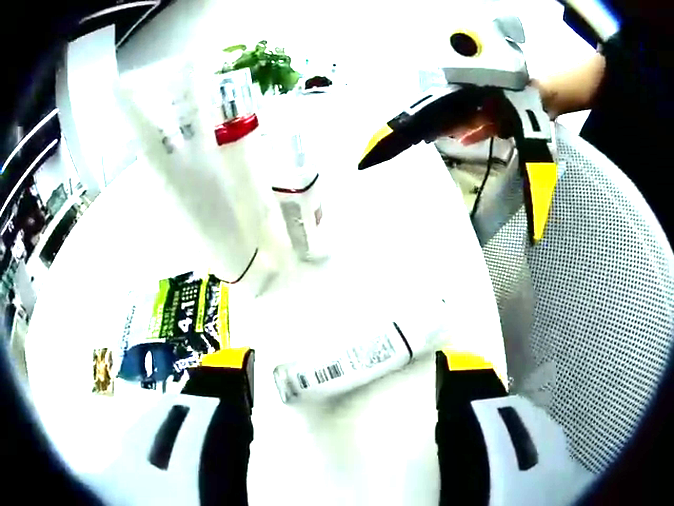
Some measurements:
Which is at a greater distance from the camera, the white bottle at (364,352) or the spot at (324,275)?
The spot at (324,275).
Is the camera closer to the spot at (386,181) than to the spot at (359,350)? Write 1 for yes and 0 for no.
0
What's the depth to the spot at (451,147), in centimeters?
Somewhere near 128.2 cm.
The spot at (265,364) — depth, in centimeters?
About 14.4 cm from the camera.
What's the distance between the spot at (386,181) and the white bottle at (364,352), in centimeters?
Best guess: 24.0 cm.
